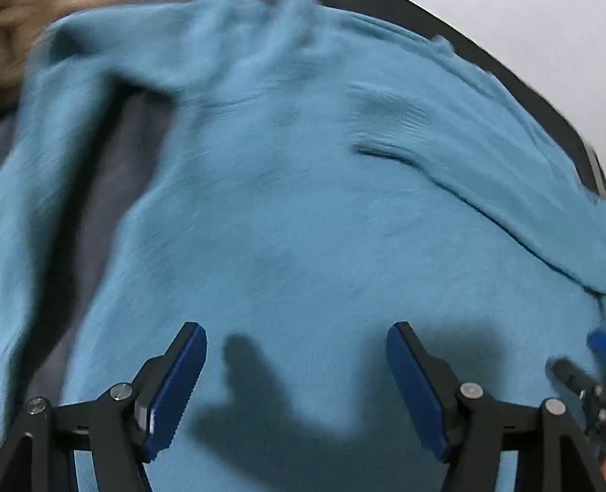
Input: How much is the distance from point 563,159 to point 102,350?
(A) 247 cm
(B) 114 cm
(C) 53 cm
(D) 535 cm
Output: C
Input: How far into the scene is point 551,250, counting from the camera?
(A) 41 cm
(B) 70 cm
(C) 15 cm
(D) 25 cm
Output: D
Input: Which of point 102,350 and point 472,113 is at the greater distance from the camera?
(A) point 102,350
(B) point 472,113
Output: B
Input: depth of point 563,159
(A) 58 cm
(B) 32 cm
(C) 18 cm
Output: B
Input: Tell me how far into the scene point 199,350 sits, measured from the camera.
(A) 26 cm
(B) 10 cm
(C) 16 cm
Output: B
